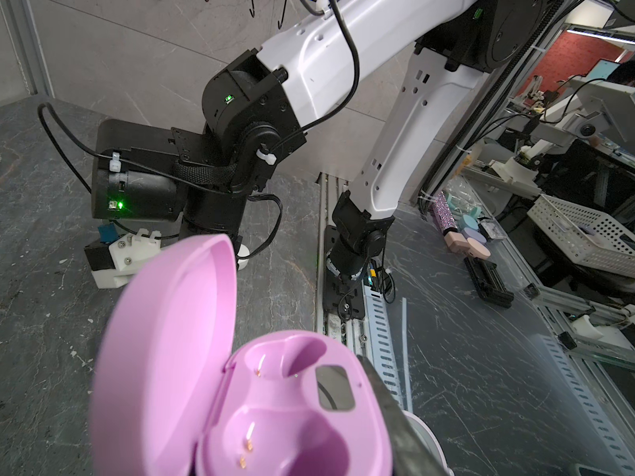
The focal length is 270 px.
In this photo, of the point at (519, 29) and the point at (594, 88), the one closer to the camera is the point at (519, 29).
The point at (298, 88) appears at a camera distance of 196 mm.
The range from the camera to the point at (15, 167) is 411 mm.
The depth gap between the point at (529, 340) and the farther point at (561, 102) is 150 mm.
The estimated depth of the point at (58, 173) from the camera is 435 mm.
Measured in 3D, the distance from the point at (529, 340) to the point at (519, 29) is 525 mm.
